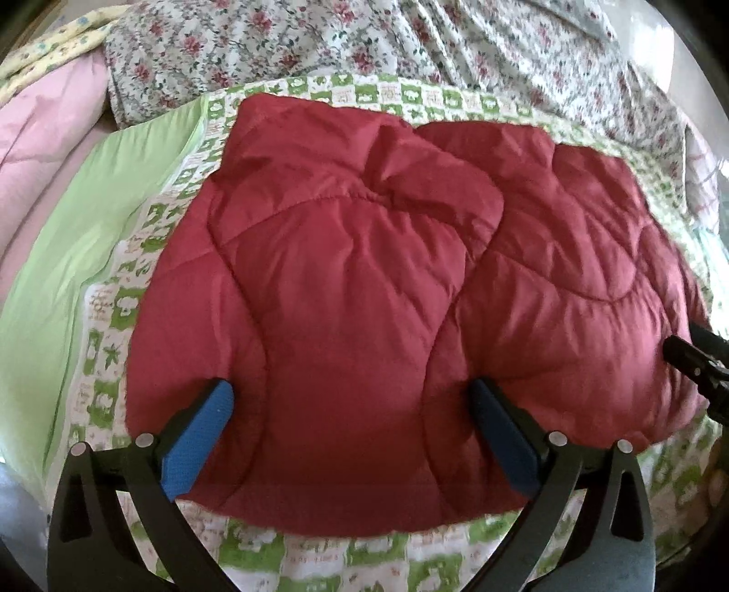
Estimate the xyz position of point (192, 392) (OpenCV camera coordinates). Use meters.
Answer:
(-0.066, 0.039, 0.099)

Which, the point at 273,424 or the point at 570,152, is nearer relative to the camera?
the point at 273,424

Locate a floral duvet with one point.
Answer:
(410,41)

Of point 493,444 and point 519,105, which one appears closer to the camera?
point 493,444

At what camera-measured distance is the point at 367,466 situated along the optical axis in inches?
3.42

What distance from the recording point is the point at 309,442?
0.298ft

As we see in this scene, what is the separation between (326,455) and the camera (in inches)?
3.50

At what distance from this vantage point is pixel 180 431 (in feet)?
0.218

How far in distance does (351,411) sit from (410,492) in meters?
0.040

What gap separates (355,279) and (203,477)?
0.345ft

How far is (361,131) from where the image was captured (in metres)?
0.179

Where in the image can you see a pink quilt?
(41, 119)

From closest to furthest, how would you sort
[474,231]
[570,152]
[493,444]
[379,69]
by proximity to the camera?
[493,444]
[474,231]
[570,152]
[379,69]

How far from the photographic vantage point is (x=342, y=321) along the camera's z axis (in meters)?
0.106

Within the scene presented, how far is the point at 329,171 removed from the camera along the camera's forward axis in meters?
0.159

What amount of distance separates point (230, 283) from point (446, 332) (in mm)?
96

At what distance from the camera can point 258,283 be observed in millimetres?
117

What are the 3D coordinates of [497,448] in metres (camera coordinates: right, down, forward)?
(0.049, 0.050, 0.075)

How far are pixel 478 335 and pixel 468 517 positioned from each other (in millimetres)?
77
